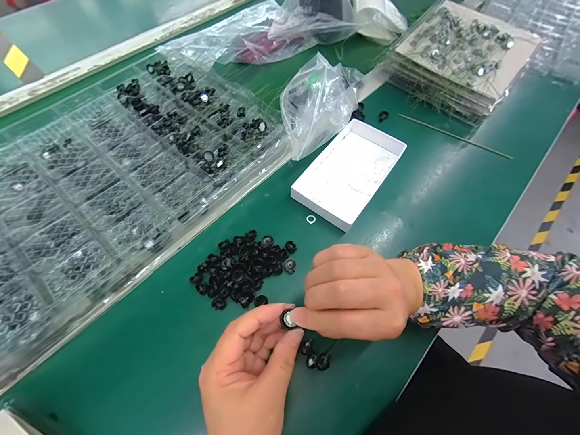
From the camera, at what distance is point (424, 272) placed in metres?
0.243

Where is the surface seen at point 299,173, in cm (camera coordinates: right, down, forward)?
(1.5, -6.9, 38.9)

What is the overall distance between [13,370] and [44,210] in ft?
0.598

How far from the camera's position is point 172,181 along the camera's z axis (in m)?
0.345

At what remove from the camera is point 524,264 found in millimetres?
255

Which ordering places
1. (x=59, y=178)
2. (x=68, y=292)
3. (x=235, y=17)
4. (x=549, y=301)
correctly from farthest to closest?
(x=235, y=17) > (x=59, y=178) > (x=68, y=292) > (x=549, y=301)

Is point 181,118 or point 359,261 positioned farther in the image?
point 181,118

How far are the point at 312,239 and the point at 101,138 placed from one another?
361 mm

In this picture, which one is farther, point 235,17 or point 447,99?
point 235,17

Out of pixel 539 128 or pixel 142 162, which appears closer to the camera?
pixel 142 162

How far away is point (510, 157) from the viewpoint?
41.9cm

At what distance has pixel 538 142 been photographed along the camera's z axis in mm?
459

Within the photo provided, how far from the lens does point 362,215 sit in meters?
0.359

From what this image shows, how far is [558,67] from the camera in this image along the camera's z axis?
20.05 inches

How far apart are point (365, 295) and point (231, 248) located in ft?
0.673

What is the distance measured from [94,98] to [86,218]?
9.18 inches

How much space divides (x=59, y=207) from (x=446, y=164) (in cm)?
56.6

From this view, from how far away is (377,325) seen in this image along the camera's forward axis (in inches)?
6.72

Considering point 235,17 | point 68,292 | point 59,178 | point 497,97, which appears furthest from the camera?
point 235,17

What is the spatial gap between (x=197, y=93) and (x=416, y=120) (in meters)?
0.384

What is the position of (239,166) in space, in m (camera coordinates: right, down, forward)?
(-0.071, -0.073, 0.356)

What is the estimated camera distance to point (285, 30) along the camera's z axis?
515 millimetres

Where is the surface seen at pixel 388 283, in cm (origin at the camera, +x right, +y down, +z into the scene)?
(7.2, 4.9, 18.2)
